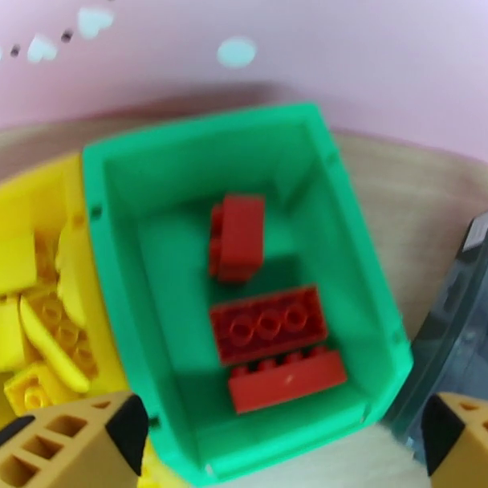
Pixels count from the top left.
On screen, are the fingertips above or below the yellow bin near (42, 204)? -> below
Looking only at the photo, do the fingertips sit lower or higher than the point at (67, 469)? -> higher
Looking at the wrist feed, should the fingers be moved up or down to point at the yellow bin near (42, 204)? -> up
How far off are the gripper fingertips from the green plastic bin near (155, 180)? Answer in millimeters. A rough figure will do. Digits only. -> 133
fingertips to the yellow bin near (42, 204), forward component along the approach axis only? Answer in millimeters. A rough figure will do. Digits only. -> 77
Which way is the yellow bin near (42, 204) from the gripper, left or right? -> left
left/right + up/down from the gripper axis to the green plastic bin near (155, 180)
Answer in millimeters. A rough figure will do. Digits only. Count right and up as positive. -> -68, 41
